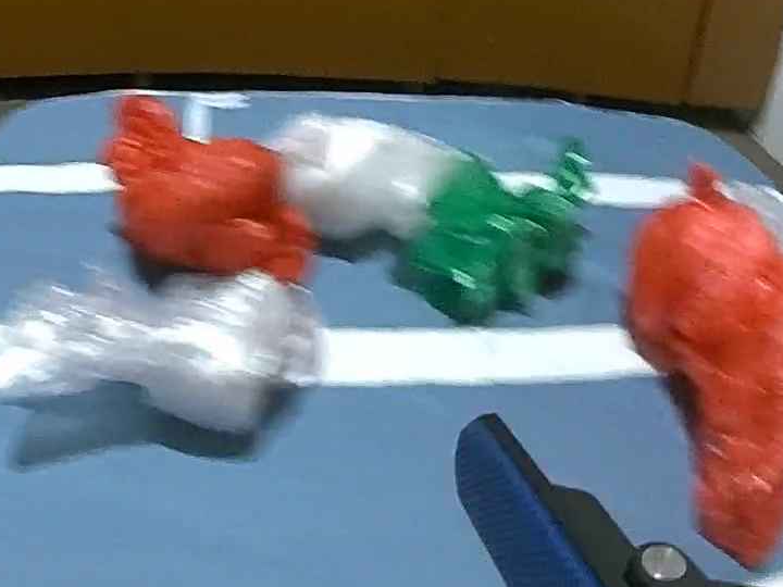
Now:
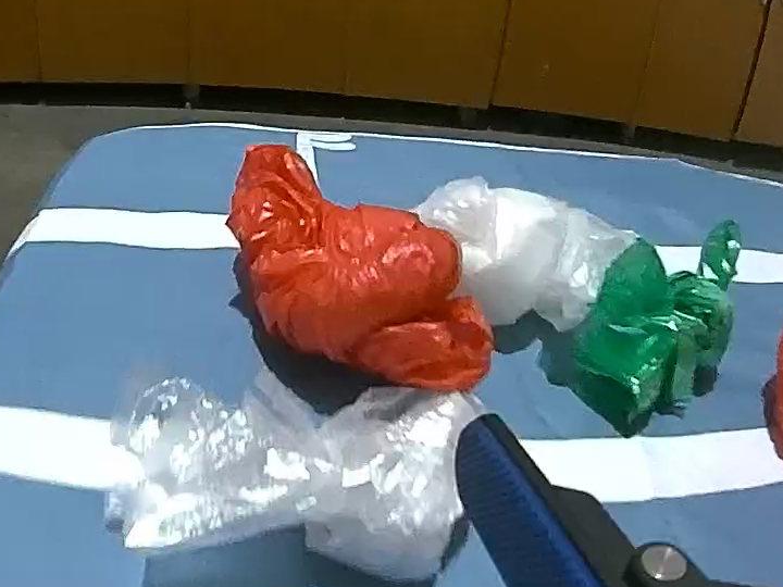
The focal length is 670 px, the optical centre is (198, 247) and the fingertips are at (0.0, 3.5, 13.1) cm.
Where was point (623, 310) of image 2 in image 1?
[456, 217]
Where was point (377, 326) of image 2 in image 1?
[209, 228]
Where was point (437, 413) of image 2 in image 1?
[248, 289]
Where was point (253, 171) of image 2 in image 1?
[119, 116]
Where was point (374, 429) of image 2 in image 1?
[191, 301]
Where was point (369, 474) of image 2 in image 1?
[186, 336]
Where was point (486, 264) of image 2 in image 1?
[323, 181]
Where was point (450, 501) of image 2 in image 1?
[259, 362]
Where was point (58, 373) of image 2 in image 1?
out of view
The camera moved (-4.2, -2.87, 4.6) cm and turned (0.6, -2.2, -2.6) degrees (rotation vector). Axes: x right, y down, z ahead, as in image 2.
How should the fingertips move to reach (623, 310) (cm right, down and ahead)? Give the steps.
In image 1: (456, 217)
Lens distortion: too large to triangulate
Depth ~ 21.8 cm
Right of the camera ~ 16.2 cm
Down from the camera ~ 2.4 cm
From the fingertips = (right, down, depth) - fingertips = (16.2, 2.4, 21.8) - (0.0, 3.5, 13.1) = (16.2, -1.1, 8.7) cm
Would the fingertips close on that exact spot? no
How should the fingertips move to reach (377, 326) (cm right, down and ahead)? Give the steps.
In image 1: (209, 228)
Lens distortion: small
Without the rotation = (209, 228) rotated by (-0.6, 2.2, 2.6) degrees = (235, 236)
Disparity in x = 235 - 377 = -142 px
Pixels from centre = 235 - 198 = 37 px
Depth = (focal length * move right - pixels from centre * move ahead) / disparity = (670 * (-4.2) - 37 * 4.6) / (-142) = (-2814 - 170.2) / (-142) = -2984.2 / (-142) = 21.0 cm
Right of the camera ~ 5.8 cm
Down from the camera ~ 2.5 cm
From the fingertips = (right, down, depth) - fingertips = (5.8, 2.5, 21.0) - (0.0, 3.5, 13.1) = (5.8, -1.0, 7.9) cm
Would the fingertips close on that exact spot? no
